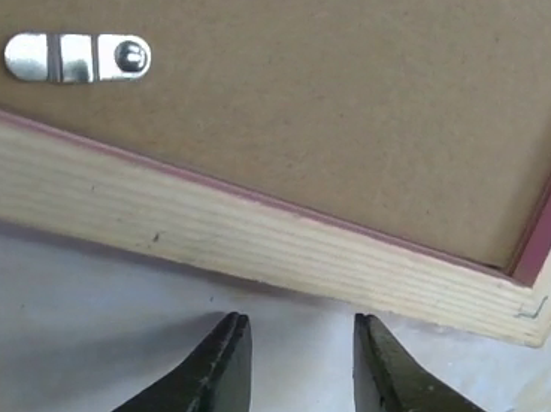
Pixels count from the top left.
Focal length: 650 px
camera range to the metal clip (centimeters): 10.8
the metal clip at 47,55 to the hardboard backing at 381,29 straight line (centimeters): 6.6
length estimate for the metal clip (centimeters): 2.4
